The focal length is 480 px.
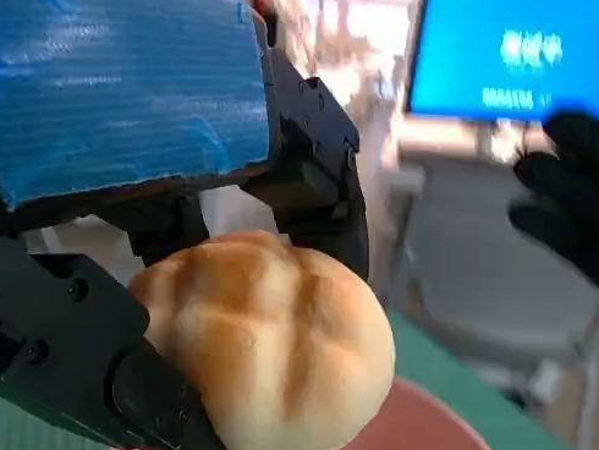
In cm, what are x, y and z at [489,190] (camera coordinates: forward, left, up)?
(101.8, -39.1, 7.1)

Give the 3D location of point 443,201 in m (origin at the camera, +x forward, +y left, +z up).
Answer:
(1.061, -0.309, 0.051)

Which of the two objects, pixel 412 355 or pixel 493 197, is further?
pixel 493 197

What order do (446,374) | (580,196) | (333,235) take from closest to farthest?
(333,235)
(580,196)
(446,374)

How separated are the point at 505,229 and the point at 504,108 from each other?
54.5 cm

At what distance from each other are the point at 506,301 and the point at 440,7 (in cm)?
77.6

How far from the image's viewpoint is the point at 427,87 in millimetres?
1365

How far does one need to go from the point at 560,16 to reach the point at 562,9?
0.018 meters

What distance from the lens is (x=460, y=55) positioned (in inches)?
53.21

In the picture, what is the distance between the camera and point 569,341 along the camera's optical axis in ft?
3.513

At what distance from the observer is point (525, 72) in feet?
4.580

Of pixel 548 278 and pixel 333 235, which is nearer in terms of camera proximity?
pixel 333 235

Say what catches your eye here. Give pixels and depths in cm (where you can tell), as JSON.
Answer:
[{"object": "roll", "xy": [270, 350]}, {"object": "blue screen", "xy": [526, 43], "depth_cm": 137.1}]

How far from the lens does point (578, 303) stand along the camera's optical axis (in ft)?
3.378

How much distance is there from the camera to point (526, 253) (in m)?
1.024

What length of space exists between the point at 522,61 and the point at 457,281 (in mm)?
700

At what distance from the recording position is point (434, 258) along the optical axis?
110.8 centimetres

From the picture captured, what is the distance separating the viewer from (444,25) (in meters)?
1.316
